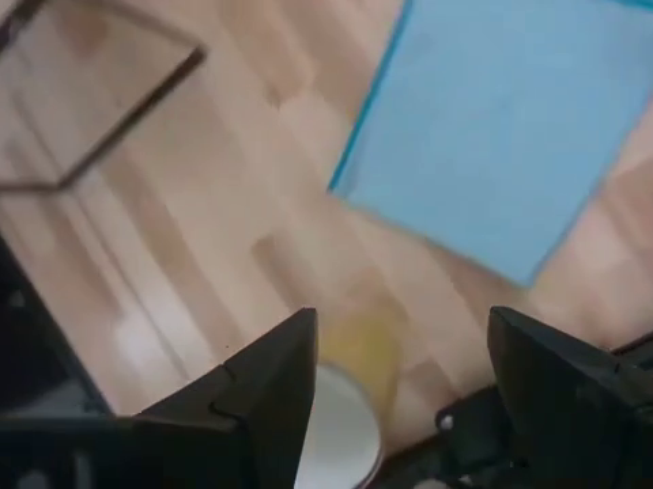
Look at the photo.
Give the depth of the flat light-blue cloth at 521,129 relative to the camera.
Relative to the camera, the flat light-blue cloth at 521,129 sits at a depth of 29.3cm.
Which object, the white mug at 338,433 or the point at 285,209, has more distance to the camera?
Out of the white mug at 338,433 and the point at 285,209, the one further from the camera is the point at 285,209.
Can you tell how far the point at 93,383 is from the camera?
The camera sees the point at 93,383 at a depth of 45.8cm.
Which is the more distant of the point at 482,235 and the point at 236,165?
Of the two, the point at 482,235 and the point at 236,165, the farther is the point at 236,165.
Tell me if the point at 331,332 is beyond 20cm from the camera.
yes
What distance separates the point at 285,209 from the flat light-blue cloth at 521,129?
The straight-line distance between the point at 285,209 and the flat light-blue cloth at 521,129 is 18.9cm.
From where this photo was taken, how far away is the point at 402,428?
The picture puts the point at 402,428 at a depth of 35.5cm.
